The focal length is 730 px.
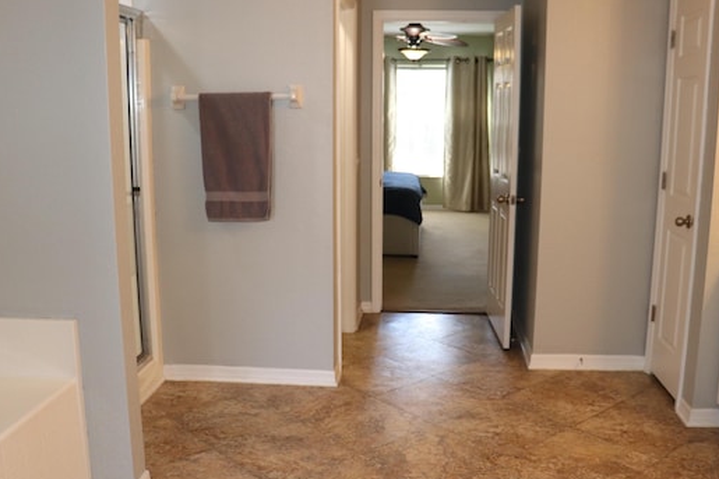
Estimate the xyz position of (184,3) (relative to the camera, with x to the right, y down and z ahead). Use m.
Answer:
(-0.85, -1.15, 3.60)

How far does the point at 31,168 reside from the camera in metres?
2.48

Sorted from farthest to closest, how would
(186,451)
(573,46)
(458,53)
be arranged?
(458,53)
(573,46)
(186,451)

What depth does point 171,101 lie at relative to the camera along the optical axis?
12.0ft

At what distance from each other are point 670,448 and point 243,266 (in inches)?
85.3

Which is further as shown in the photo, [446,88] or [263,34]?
[446,88]

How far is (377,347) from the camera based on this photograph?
4.43 meters

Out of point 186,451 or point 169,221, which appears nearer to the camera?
point 186,451

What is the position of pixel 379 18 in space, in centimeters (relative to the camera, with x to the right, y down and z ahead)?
(13, -145, 486)

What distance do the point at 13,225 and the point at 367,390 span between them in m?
1.91

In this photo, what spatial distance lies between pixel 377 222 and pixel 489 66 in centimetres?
587

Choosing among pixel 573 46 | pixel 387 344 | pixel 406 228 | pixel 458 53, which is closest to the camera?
pixel 573 46

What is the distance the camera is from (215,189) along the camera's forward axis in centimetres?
360

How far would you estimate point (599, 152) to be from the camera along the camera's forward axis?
3832 millimetres

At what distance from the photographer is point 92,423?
261 centimetres

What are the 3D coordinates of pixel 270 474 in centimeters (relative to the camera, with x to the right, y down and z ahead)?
(-35, 92, 288)

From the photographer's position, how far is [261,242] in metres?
3.73

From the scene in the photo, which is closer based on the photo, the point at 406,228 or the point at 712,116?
the point at 712,116

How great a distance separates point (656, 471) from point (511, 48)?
235 centimetres

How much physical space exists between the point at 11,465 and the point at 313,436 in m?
1.33

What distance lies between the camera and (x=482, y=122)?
403 inches

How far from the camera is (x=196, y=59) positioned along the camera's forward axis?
3.62m

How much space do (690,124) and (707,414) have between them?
1322mm
